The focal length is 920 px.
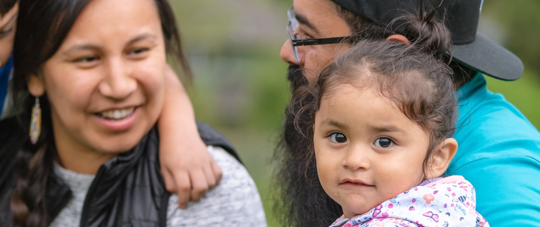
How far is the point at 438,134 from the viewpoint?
2.08 m

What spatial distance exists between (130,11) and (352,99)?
36.4 inches

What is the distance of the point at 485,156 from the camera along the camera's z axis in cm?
207

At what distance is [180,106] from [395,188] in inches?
39.9

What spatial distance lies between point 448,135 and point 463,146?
0.14ft

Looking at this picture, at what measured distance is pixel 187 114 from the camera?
2.84 m

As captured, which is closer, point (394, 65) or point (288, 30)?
point (394, 65)

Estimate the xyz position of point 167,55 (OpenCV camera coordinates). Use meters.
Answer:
(-0.33, -0.19, 2.98)

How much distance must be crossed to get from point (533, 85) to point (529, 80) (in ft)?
0.80

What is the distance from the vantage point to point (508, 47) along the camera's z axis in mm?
24007

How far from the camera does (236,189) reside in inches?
107

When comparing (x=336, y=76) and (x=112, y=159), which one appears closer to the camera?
(x=336, y=76)

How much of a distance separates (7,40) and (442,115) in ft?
4.61

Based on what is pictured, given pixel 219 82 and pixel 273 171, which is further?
pixel 219 82

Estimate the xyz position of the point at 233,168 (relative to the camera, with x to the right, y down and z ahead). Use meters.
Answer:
(-0.11, 0.16, 2.78)

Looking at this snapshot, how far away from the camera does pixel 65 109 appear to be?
2702 mm

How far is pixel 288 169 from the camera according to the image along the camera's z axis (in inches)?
103

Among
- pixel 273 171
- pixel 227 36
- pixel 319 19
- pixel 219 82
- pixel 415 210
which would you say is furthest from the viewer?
pixel 219 82

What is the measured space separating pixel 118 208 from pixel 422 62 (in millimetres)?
1082

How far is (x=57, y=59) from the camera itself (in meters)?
2.67

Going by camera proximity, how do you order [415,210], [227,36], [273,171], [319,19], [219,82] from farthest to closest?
[219,82] > [227,36] > [273,171] > [319,19] > [415,210]

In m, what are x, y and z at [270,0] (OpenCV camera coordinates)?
(0.01, -5.27, 43.50)

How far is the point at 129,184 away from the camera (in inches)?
108
